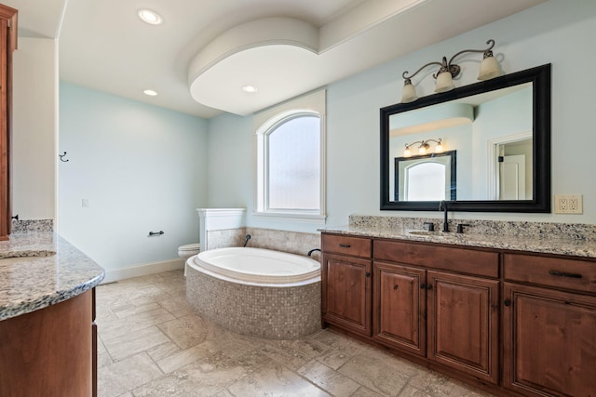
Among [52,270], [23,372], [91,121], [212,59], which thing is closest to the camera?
[23,372]

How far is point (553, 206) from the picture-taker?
5.53 ft

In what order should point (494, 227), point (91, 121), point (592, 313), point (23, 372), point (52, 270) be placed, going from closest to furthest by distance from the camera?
point (23, 372)
point (52, 270)
point (592, 313)
point (494, 227)
point (91, 121)

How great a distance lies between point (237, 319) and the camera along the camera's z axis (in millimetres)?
2268

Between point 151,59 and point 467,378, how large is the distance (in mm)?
3744

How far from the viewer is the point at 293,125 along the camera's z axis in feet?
11.4

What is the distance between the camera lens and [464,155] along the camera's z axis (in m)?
2.05

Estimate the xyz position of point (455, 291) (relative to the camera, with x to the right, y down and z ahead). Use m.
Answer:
(0.97, 0.57, 1.62)

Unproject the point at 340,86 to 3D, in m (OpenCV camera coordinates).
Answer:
(0.45, -1.18, 2.78)

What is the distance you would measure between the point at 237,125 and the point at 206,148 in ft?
3.05

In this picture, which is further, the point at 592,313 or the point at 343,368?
the point at 343,368

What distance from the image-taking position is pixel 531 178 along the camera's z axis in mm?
1763

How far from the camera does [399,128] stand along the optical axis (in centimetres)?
237

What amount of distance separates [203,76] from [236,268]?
2227mm

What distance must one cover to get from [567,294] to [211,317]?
2496 millimetres

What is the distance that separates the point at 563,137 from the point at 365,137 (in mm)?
1386

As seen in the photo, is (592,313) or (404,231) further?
(404,231)

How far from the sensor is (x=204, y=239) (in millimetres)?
3549

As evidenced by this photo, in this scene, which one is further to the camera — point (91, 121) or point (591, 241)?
point (91, 121)

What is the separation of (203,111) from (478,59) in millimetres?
3679

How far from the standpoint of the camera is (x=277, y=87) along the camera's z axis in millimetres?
2936

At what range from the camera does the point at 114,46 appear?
8.17 ft

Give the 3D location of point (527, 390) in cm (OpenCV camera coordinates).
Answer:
(121, 102, 140)
